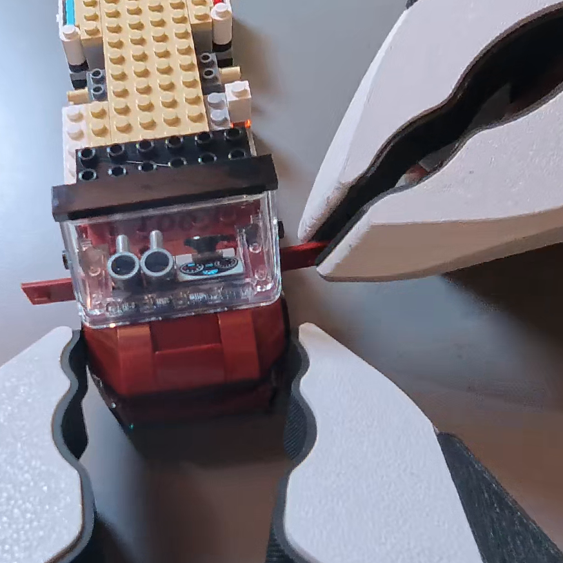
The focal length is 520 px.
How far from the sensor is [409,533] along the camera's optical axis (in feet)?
0.240

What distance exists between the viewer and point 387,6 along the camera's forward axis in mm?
247

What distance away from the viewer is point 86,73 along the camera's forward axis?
0.682 feet

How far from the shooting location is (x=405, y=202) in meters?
0.125

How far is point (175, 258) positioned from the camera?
0.405ft

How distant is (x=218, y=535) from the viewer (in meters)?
0.131

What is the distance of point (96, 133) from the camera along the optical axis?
0.566ft

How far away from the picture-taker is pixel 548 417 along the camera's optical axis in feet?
0.522

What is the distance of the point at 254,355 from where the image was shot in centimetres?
12.1

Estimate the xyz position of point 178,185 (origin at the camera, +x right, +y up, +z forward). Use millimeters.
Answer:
(-23, 20, 114)
